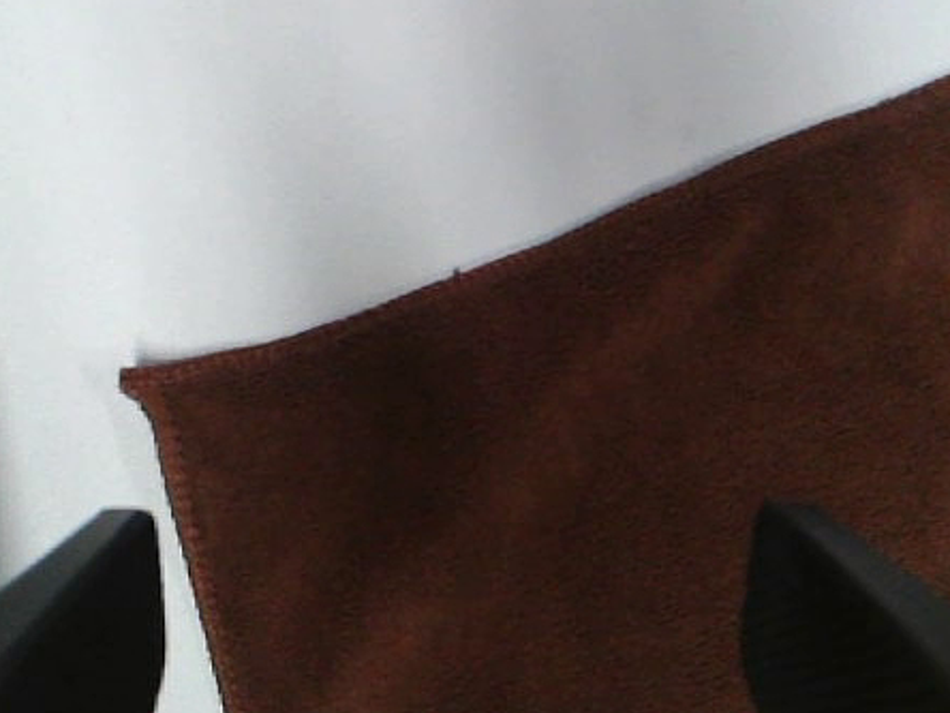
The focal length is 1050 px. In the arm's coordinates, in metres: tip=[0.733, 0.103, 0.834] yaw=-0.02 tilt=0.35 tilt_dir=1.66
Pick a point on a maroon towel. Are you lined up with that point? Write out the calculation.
Maroon towel: at (467, 502)
Where the gripper would land: (460, 444)
Error right in the picture ≈ 0.002 m
Error up in the picture ≈ -0.012 m
Picture right, in the arm's axes = (cos(yaw), sin(yaw)) = (cos(-0.02), sin(-0.02)) = (1.000, -0.020)
Picture up, in the arm's axes = (-sin(yaw), cos(yaw)) = (0.020, 1.000)
Move = error right · picture right + error up · picture up = 0.002 · (1.000, -0.020) + (-0.012) · (0.020, 1.000) = (0.002, -0.012) m
New position = tip + move = (0.733, 0.103) + (0.002, -0.012) = (0.735, 0.091) m
Length of the move = √(0.002² + (-0.012)²) = 0.012 m
Lined up (within 0.02 m)? 0.012 < 0.02, so yes
